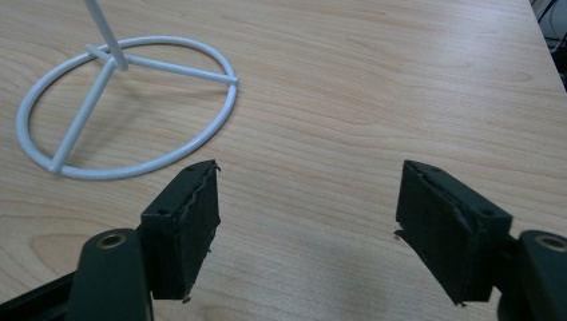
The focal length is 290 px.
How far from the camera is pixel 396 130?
0.588 ft

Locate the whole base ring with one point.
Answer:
(126, 106)

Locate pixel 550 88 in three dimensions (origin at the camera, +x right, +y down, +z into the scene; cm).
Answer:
(19.0, -5.1, 20.6)

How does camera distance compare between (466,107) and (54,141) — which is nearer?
(54,141)

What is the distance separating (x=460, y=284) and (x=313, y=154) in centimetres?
10.6

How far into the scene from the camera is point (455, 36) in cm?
24.7

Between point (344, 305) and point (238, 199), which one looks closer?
point (344, 305)

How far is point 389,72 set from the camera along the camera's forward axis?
0.215 meters

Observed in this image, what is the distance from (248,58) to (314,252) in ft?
0.513

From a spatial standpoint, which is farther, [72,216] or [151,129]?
[151,129]

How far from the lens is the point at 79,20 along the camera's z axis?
0.840ft

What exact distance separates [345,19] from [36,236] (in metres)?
0.268

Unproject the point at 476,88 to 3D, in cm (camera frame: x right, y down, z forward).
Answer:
(13.7, -5.1, 20.4)

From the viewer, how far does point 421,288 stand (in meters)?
0.123

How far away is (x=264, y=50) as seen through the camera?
23.0 cm

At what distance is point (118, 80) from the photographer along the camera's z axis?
20.5cm

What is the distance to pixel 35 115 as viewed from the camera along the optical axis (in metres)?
0.183

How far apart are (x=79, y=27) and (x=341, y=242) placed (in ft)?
0.913
